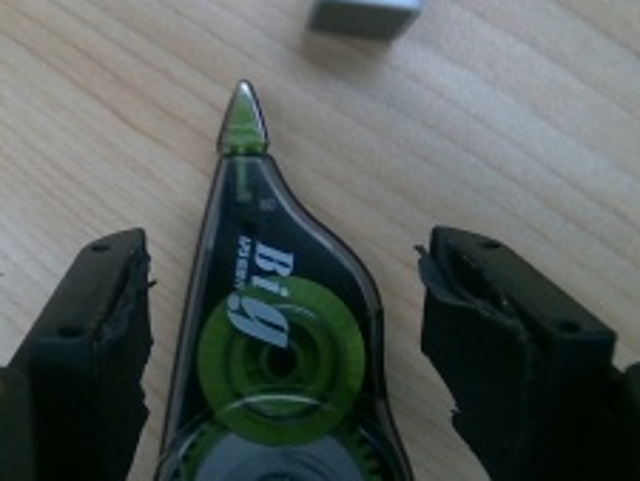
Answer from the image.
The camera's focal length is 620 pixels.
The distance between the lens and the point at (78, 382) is 66 mm.
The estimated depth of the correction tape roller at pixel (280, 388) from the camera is 88 mm.
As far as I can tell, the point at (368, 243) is 131 mm from the camera.
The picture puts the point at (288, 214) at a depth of 92 mm.
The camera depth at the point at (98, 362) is 67 mm.
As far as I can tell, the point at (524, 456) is 77 mm from the camera.
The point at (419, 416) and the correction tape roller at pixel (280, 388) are 54 mm apart.
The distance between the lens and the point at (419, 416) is 133 mm.
